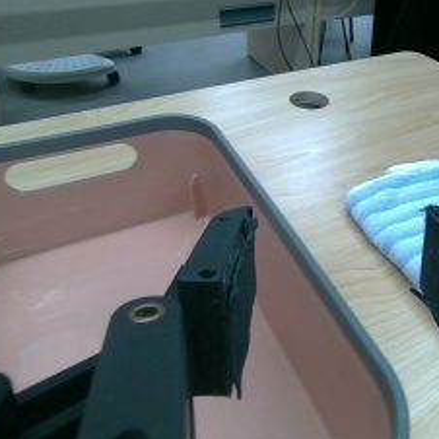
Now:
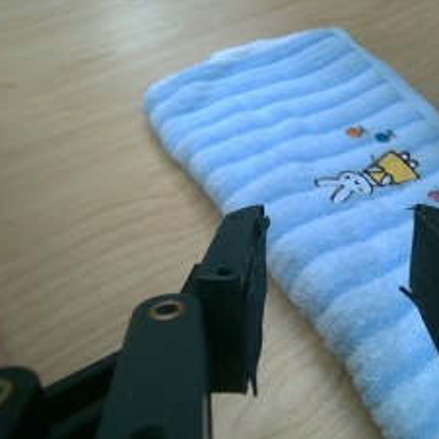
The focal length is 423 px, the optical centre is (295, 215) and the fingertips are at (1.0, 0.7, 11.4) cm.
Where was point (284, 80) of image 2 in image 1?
out of view
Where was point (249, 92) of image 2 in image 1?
[424, 200]
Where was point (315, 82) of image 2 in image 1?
out of view
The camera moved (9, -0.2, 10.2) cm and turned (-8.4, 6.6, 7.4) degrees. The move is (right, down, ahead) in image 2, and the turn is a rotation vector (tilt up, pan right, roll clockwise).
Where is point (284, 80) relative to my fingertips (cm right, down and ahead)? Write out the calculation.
Same point in image 1: out of view, so can't triangulate
Depth by eye ≈ 26.8 cm
Right of the camera = (x - centre x) · depth / focal length = (284 - 295) · 26.8 / 423 = -0.7 cm
Down from the camera = (y - centre y) · depth / focal length = (80 - 215) · 26.8 / 423 = -8.6 cm
Offset = (right, down, depth) - fingertips = (-0.7, -8.6, 26.8) - (1.0, 0.7, 11.4) = (-1.7, -9.3, 15.4) cm
Is that point where the fingertips would close? no
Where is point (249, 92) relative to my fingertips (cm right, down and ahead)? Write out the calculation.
Same point in image 1: (424, 200)
Lens distortion: small
Corrected for the turn = (424, 200) rotated by (8.4, -6.6, -7.4) degrees = (367, 125)
Parallax in x = 367 - 249 = 118 px
Pixels from centre = 367 - 295 = 72 px
Depth = (focal length · move right - pixels from centre · move ahead) / parallax = (423 · 9 - 72 · 10.2) / 118 = (3807 - 734.4) / 118 = 3072.6 / 118 = 26.0 cm
Right of the camera = (x - centre x) · depth / focal length = (249 - 295) · 26.0 / 423 = -2.8 cm
Down from the camera = (y - centre y) · depth / focal length = (92 - 215) · 26.0 / 423 = -7.6 cm
Offset = (right, down, depth) - fingertips = (-2.8, -7.6, 26.0) - (1.0, 0.7, 11.4) = (-3.8, -8.3, 14.6) cm
Is that point where the fingertips would close? no
